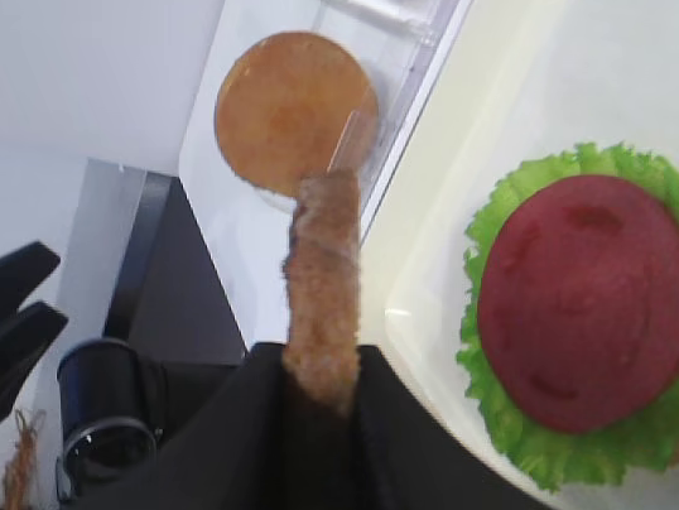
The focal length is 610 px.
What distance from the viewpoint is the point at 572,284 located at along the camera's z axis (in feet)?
0.666

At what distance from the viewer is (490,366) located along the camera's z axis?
230 millimetres

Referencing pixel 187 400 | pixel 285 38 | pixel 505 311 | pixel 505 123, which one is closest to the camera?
pixel 505 311

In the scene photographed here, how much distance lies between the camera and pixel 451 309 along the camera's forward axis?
296 mm

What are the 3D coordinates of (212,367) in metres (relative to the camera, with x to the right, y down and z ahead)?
(-0.103, 0.092, 0.498)

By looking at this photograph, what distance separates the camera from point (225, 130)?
34.2cm

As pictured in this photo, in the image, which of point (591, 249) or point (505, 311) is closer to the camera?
point (591, 249)

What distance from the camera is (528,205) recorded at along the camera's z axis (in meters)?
0.222

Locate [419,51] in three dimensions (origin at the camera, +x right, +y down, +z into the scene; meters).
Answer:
(0.045, -0.115, 0.349)

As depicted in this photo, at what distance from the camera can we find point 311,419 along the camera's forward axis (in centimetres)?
10.2

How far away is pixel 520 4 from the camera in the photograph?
28.1 cm

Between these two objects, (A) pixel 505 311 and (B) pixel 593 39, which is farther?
(B) pixel 593 39

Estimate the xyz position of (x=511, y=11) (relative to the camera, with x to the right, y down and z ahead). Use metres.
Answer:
(0.078, -0.110, 0.283)

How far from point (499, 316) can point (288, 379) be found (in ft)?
0.465

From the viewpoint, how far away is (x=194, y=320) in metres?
0.653

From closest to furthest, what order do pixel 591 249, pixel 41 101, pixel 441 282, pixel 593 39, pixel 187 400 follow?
pixel 591 249, pixel 593 39, pixel 441 282, pixel 187 400, pixel 41 101

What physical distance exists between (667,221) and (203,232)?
537mm

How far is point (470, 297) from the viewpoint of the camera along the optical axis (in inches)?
10.46

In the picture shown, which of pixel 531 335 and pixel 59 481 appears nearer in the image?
pixel 531 335

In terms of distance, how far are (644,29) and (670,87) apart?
0.028 meters

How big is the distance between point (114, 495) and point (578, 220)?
6.90 inches

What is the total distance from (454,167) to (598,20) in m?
0.092

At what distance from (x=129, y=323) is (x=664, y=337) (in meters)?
0.851
